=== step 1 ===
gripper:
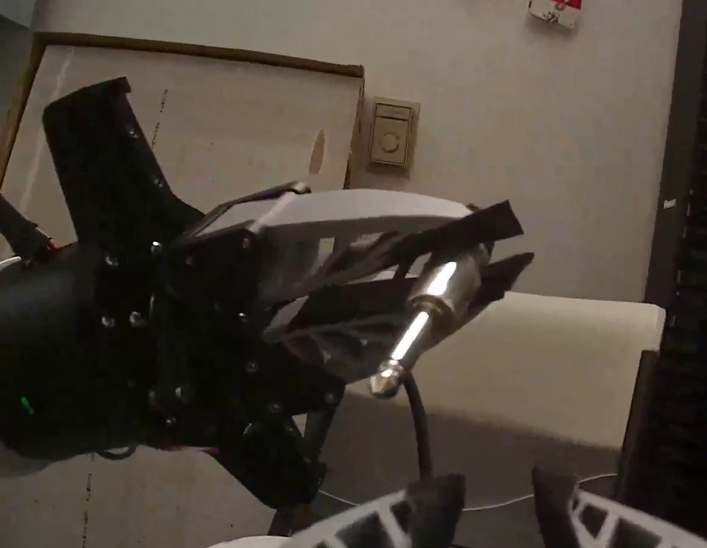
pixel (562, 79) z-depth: 111 cm.
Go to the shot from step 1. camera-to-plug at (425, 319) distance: 13 cm.
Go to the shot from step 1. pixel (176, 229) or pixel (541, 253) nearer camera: Pixel (176, 229).
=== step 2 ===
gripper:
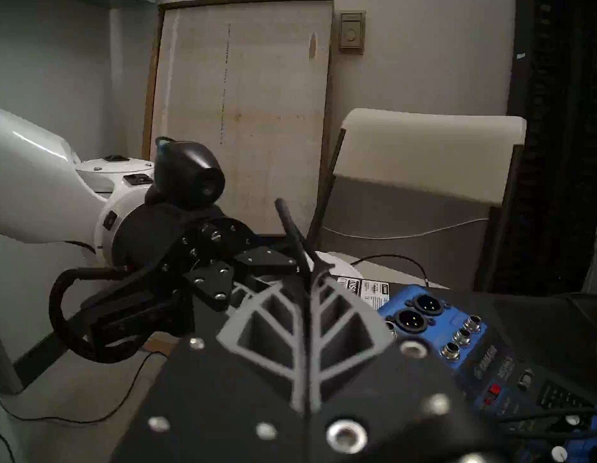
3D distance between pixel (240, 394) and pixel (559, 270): 126 cm.
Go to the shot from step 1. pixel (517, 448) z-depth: 112 cm.
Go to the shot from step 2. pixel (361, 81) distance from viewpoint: 99 cm.
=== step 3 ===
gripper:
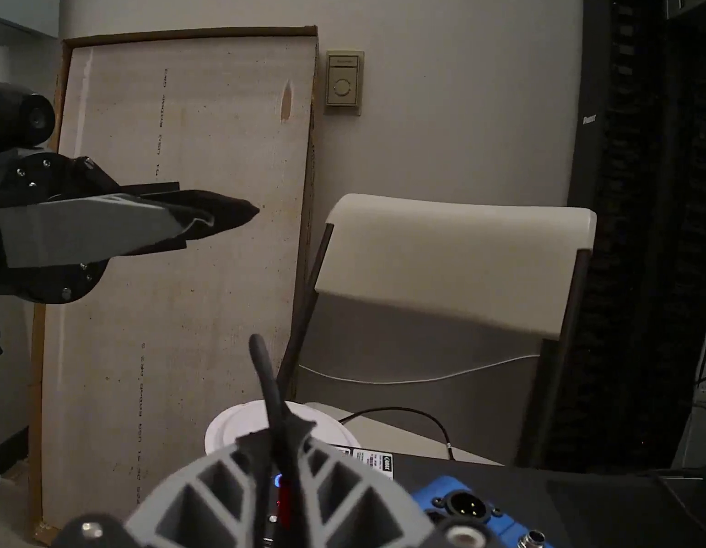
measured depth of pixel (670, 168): 91 cm.
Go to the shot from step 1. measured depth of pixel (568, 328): 80 cm.
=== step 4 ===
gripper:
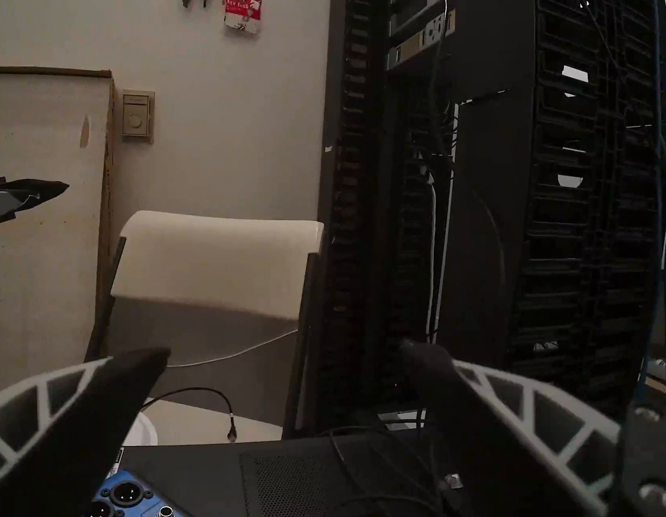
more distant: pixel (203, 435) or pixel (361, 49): Pixel (361, 49).
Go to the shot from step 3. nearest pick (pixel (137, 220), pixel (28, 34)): Pixel (137, 220).
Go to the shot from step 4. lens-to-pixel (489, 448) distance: 8 cm.
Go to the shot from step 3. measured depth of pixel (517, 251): 77 cm.
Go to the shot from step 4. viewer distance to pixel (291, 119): 113 cm.
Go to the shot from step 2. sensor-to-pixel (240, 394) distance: 6 cm.
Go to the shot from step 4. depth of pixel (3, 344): 78 cm.
